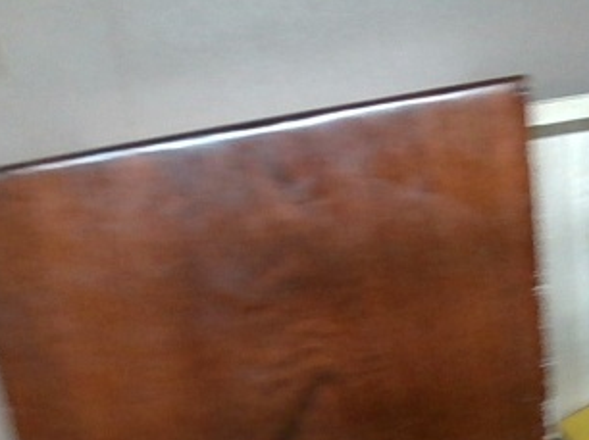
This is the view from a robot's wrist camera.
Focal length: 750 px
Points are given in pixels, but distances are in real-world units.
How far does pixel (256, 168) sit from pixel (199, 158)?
0.025m.
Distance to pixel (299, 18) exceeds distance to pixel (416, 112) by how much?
0.202m.
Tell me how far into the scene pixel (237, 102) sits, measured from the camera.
0.529m.
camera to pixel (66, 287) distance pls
0.336m.
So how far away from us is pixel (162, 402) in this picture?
0.341m.
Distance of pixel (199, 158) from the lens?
0.324m.
